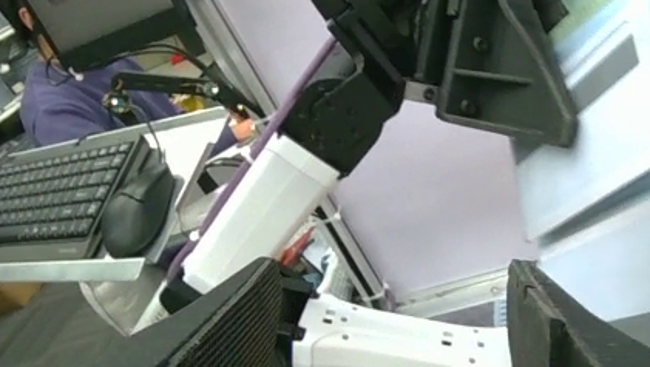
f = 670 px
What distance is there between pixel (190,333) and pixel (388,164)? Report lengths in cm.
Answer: 75 centimetres
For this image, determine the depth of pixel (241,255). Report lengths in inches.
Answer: 21 inches
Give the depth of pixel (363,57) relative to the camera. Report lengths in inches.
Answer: 16 inches
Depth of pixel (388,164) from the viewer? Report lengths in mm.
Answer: 839 millimetres
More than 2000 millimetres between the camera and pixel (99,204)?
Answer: No
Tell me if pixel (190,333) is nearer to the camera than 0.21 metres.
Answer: Yes
